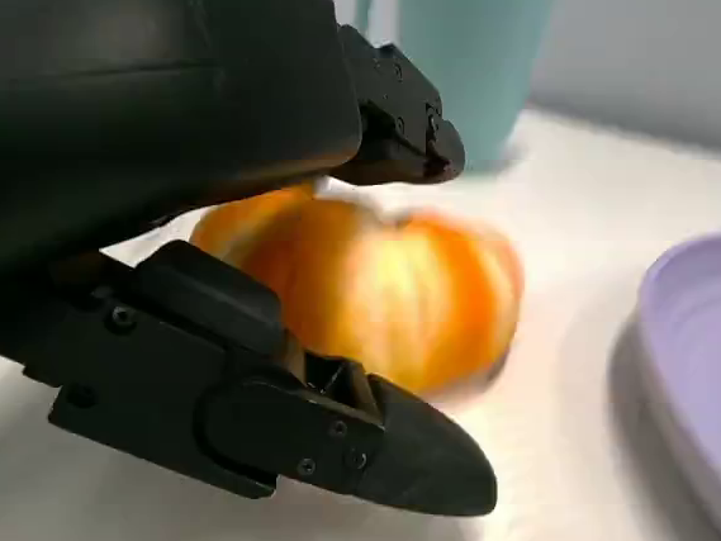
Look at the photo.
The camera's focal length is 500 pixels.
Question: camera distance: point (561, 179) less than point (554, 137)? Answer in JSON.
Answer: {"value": true}

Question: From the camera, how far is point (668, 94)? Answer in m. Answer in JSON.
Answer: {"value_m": 0.372}

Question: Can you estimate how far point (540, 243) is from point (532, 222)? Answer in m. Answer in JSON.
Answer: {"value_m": 0.021}

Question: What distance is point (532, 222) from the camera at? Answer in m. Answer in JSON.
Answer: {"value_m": 0.254}

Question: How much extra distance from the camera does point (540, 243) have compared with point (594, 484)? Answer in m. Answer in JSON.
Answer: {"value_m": 0.101}

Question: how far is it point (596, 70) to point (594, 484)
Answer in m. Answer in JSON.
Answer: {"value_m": 0.349}

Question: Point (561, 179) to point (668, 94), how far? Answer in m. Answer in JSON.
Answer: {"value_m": 0.154}

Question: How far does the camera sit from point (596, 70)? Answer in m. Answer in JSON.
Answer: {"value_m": 0.384}

